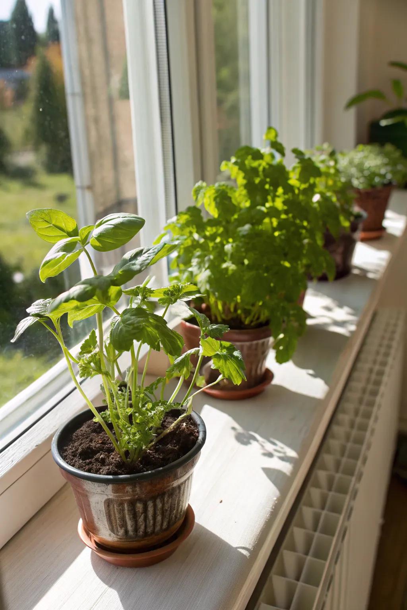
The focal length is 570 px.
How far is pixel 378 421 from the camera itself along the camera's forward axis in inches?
58.6

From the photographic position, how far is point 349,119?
236 centimetres

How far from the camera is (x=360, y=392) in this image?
4.95ft

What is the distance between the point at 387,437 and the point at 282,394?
0.98 m

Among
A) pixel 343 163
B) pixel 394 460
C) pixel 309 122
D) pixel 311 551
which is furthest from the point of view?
pixel 394 460

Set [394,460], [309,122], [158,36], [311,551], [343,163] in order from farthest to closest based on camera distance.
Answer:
[394,460], [309,122], [343,163], [158,36], [311,551]

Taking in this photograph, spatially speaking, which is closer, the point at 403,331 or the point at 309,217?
the point at 309,217

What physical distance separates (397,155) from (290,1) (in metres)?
0.63

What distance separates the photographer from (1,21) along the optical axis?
0.75m

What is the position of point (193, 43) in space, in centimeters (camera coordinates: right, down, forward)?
(-2, -52, 113)

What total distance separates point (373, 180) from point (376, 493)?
95 cm

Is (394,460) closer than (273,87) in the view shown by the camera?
No

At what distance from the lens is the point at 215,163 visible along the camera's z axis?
4.23 feet

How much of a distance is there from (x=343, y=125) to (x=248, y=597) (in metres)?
2.07

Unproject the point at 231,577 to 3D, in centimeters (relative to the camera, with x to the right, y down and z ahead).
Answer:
(3, 31, 65)

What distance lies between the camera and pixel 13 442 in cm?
78

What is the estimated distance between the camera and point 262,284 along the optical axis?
0.91m

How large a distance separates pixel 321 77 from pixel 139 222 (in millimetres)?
1849

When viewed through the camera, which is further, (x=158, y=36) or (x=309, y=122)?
(x=309, y=122)

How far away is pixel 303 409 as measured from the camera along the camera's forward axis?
1003 millimetres

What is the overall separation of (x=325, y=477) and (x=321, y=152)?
1.32 meters

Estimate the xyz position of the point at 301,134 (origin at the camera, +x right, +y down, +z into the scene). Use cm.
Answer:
(35, -62, 205)

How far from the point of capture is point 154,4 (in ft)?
3.49
